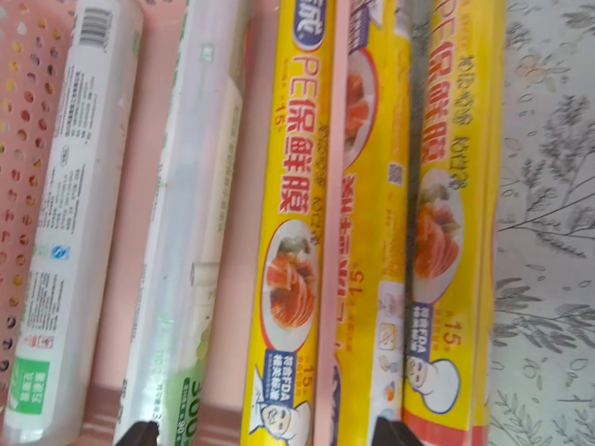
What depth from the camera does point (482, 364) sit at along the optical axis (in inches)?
7.43

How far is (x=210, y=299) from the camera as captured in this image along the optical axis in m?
0.225

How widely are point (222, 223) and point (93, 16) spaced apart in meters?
0.176

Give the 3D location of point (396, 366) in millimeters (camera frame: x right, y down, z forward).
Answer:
(52, 72, 201)

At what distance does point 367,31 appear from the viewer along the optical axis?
0.229m

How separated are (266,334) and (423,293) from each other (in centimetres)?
8.8

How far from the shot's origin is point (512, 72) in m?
0.249

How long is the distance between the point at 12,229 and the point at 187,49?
18.2cm

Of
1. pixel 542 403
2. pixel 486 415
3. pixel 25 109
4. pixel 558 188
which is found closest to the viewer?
pixel 486 415

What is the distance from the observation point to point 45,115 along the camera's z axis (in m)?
0.284

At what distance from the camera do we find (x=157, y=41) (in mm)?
297

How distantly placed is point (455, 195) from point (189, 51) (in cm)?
18.2

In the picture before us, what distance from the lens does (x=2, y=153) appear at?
253mm

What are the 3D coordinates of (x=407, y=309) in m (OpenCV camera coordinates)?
(0.062, 0.047, 0.219)

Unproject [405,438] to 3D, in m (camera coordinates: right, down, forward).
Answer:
(0.024, 0.046, 0.085)

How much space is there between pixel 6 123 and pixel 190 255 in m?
0.180

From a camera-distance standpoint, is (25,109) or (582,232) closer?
(582,232)

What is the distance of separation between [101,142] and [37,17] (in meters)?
0.120

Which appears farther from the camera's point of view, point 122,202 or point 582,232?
point 122,202

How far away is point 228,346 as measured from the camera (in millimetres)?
242

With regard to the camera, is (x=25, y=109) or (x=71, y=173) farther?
(x=25, y=109)

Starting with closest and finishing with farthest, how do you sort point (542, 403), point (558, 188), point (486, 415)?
point (486, 415), point (542, 403), point (558, 188)

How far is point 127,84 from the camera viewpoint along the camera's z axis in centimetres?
27.2
